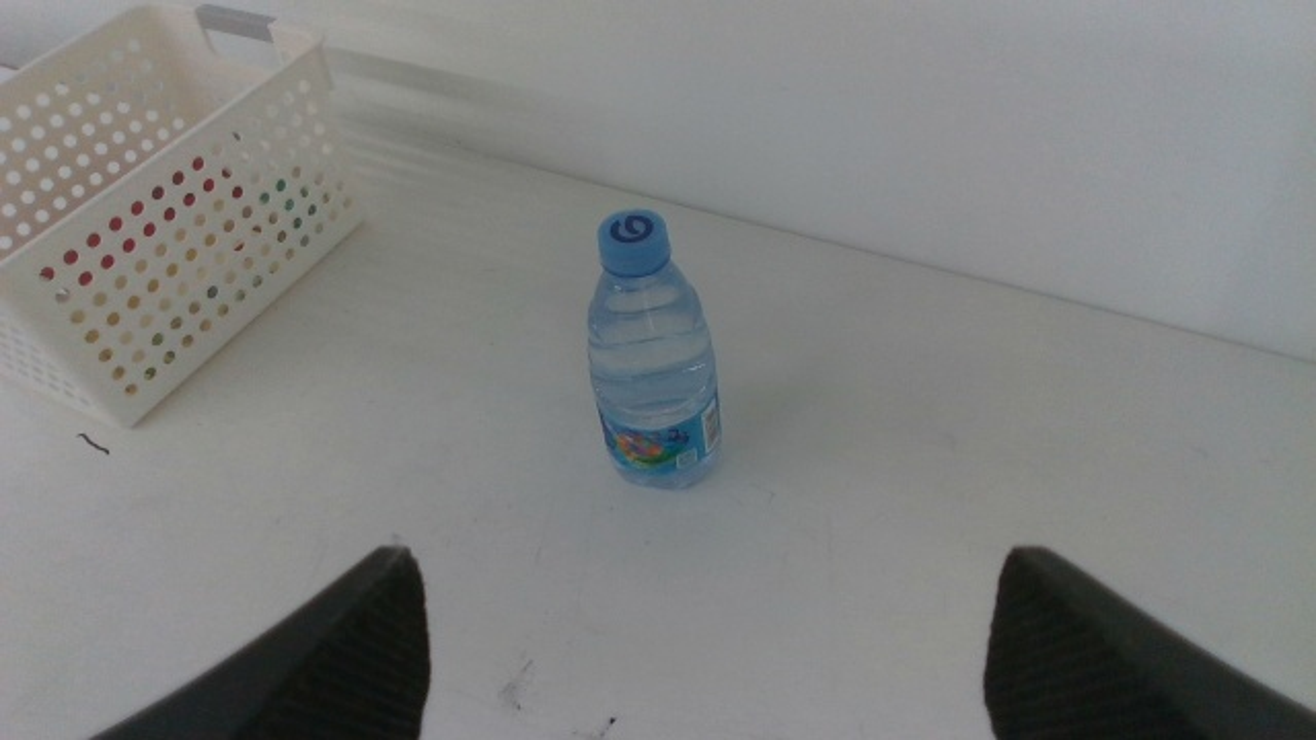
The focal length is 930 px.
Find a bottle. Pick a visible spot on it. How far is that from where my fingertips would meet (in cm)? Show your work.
Where the fingertips would meet: pixel (709, 616), depth ≈ 11.9 cm
Bottle: pixel (650, 342), depth ≈ 42.8 cm
Forward = object depth - fingertip depth = 42.8 - 11.9 = 30.9 cm
Right of the fingertips ≈ -1.0 cm
Down from the fingertips ≈ -4.4 cm
Total distance = √(forward² + right² + down²) = √(30.9² + (-1.0)² + (-4.4)²) = 31.2 cm
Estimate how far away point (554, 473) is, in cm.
53.3
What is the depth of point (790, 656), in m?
0.447
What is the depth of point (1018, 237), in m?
0.586
